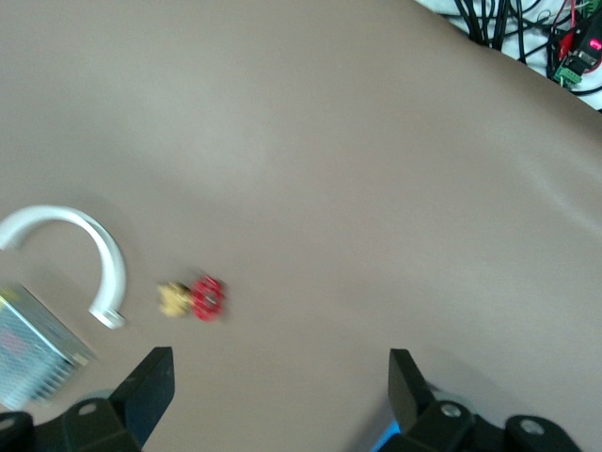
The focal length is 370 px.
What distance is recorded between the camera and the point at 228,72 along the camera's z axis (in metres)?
0.453

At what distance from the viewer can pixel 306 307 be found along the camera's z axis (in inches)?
18.11

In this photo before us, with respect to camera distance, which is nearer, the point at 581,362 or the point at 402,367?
the point at 402,367

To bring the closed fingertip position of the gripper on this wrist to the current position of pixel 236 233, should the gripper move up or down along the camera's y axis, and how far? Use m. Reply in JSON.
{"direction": "up", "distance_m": 0.058}

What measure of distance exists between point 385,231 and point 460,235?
3.63 inches

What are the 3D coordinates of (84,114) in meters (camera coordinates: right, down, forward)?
(-0.283, -0.149, 0.465)

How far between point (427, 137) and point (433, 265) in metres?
0.157

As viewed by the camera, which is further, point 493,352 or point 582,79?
point 493,352

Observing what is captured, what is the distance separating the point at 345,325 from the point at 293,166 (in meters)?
0.209

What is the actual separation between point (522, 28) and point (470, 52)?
0.054m

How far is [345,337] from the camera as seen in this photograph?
459mm

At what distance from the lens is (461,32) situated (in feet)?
1.391

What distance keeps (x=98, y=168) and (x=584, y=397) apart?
67.6cm

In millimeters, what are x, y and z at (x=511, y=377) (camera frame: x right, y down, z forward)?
(259, 183, 451)

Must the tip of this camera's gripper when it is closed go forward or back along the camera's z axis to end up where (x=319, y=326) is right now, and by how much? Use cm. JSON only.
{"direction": "forward", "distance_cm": 29.6}

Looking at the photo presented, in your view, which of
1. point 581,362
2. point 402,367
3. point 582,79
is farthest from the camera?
point 581,362

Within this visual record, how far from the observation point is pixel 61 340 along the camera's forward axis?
1.498 feet

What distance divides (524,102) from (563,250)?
185mm

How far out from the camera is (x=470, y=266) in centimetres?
44.7

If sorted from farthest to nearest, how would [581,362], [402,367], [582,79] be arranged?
[581,362] → [582,79] → [402,367]

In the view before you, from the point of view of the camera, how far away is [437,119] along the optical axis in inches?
17.32

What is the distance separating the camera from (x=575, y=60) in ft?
1.284

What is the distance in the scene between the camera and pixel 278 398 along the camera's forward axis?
46.7 centimetres

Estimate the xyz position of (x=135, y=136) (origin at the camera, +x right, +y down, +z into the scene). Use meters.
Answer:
(-0.214, -0.120, 0.462)

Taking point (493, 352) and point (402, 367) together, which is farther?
point (493, 352)

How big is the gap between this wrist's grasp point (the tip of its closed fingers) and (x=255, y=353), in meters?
0.321

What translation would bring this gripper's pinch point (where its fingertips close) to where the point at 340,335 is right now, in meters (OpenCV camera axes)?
(0.056, 0.071, 0.295)
